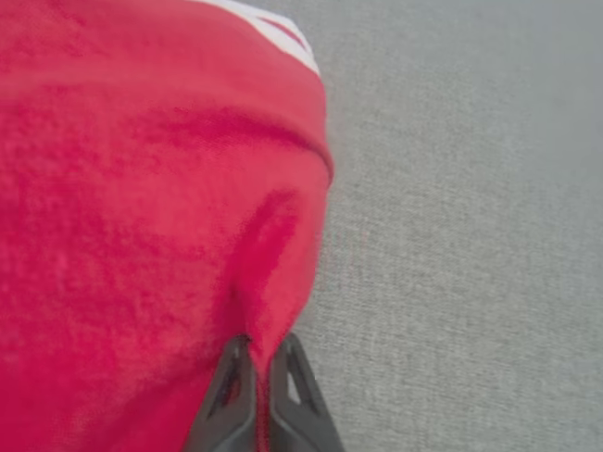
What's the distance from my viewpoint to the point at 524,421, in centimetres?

Looking through the camera, the point at 524,421 is about 14.5 cm away.

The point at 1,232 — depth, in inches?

The point at 1,232 has a depth from the camera of 4.6 in.

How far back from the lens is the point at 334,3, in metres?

The range from the camera to the point at 334,3 is 0.252 m.

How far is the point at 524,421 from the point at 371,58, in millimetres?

The actual distance between the point at 524,421 and the point at 371,58 is close to 168 mm.

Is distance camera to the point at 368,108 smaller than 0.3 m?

Yes

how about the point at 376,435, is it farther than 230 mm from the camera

No

